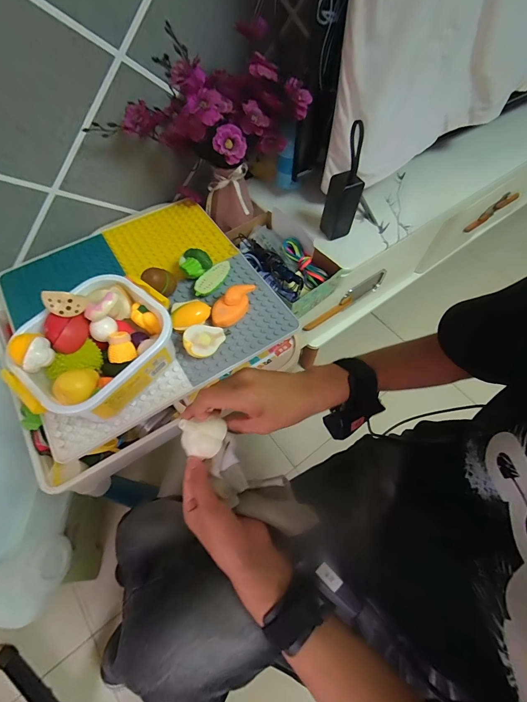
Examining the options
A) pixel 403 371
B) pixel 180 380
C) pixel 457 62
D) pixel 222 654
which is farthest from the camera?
pixel 457 62

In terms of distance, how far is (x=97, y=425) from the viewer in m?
0.482

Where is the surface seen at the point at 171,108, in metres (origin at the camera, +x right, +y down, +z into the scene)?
(-0.170, -0.449, 0.600)

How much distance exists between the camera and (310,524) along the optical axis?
35.4 cm

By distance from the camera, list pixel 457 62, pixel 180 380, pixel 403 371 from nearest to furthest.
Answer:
pixel 403 371 → pixel 180 380 → pixel 457 62

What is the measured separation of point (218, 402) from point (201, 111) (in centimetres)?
44.7

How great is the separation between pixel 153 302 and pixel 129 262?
0.728ft

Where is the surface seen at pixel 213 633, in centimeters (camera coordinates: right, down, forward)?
(-4.6, 25.8, 30.3)

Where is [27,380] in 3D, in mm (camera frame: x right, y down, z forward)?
(-296, 36, 412)

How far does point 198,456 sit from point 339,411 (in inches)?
6.59

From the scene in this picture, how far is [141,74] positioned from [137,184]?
7.45 inches

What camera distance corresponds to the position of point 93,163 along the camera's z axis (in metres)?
0.615

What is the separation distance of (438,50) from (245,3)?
334 mm

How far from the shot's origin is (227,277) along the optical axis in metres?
0.625

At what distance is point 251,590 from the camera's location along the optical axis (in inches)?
11.82

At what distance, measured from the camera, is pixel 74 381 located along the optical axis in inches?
17.08

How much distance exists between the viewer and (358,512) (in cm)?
41.5

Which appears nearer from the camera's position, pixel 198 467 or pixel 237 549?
pixel 237 549

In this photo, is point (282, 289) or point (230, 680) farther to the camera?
point (282, 289)

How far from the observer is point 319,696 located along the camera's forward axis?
27.1 cm

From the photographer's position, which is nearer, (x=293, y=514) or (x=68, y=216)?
(x=293, y=514)

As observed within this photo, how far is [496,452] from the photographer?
28.2 centimetres

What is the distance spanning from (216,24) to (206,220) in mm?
308
